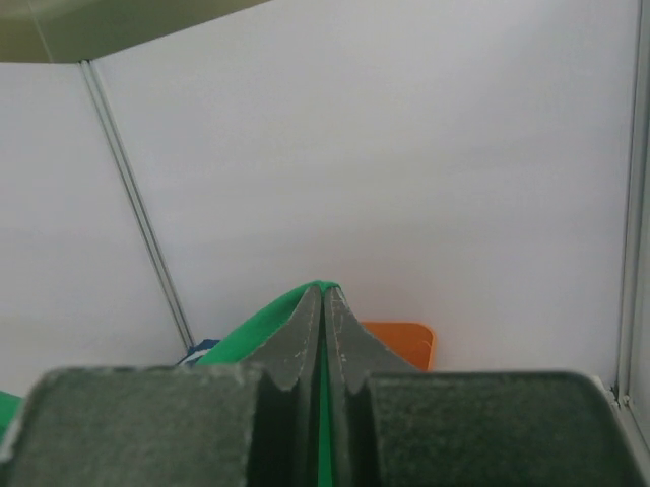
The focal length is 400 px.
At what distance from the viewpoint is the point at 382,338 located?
1.015 meters

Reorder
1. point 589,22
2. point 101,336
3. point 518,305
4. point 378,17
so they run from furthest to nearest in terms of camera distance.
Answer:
point 101,336
point 518,305
point 378,17
point 589,22

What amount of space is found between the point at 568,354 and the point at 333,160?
711 millimetres

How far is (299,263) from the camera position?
1.064m

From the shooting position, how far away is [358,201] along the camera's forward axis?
943 millimetres

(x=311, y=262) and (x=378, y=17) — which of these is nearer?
(x=378, y=17)

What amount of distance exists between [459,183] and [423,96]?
0.197 m

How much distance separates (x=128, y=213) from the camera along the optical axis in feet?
3.751

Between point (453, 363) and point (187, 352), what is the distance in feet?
2.794

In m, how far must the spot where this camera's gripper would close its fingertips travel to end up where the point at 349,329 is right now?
0.050

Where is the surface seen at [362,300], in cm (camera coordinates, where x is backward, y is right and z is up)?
(-104.4, 9.4, -13.7)

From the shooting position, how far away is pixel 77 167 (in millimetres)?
1005

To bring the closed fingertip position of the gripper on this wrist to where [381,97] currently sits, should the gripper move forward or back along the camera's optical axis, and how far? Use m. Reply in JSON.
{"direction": "forward", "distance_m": 0.686}

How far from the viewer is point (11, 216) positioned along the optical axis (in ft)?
2.819

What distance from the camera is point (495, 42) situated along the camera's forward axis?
0.733 m

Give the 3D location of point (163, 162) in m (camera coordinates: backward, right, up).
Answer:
(-1.081, -0.448, 0.236)

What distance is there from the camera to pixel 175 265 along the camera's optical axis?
1211 millimetres

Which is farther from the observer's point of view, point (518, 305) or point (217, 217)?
point (217, 217)

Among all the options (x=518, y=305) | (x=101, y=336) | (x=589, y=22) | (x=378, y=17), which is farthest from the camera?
(x=101, y=336)

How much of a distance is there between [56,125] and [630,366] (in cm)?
143.1

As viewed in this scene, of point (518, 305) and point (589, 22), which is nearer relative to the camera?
point (589, 22)

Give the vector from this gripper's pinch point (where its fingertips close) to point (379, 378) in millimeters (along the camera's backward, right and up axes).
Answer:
(116, 6, 7)

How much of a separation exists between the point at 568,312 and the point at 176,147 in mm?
1042

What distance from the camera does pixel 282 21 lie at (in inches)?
33.02

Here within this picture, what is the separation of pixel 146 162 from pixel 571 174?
3.414 ft

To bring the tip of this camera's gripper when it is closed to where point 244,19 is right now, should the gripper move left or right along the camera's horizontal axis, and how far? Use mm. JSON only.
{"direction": "left", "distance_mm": 179}

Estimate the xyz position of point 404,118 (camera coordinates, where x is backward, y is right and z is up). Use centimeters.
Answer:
(-83.7, 16.6, 27.7)
